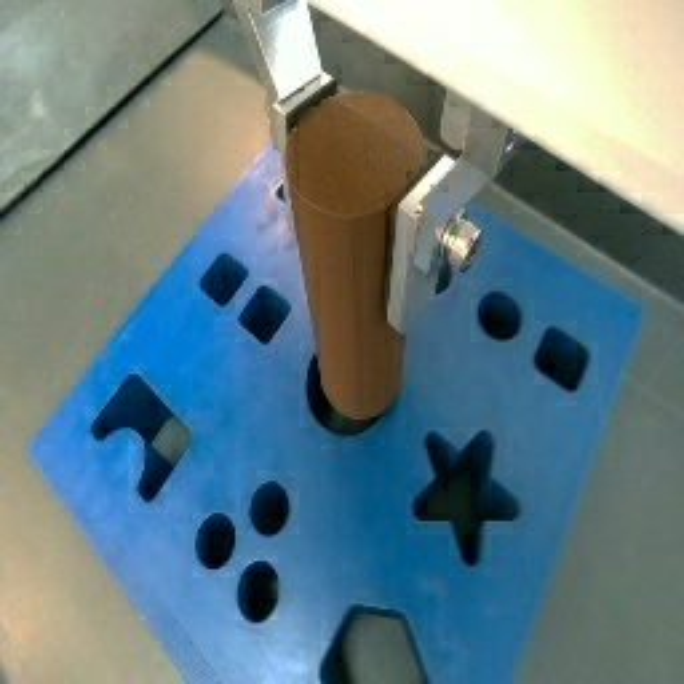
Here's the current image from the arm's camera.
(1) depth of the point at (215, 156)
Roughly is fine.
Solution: 35 cm
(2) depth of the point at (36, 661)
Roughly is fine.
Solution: 22 cm
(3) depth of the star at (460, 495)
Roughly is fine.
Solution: 23 cm
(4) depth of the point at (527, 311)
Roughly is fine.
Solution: 22 cm
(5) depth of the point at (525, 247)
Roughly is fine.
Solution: 23 cm
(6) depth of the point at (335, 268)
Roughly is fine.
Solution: 12 cm
